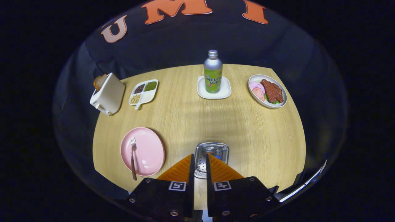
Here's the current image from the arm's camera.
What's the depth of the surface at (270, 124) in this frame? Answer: 31.2 centimeters
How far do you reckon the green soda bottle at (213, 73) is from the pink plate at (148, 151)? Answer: 37.5 centimeters
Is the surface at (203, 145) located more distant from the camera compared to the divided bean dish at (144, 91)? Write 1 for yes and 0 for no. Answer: 0
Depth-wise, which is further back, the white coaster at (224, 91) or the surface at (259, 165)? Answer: The white coaster at (224, 91)
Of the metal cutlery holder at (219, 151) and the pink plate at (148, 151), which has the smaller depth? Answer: The metal cutlery holder
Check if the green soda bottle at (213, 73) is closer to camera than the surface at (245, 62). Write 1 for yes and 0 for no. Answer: 1
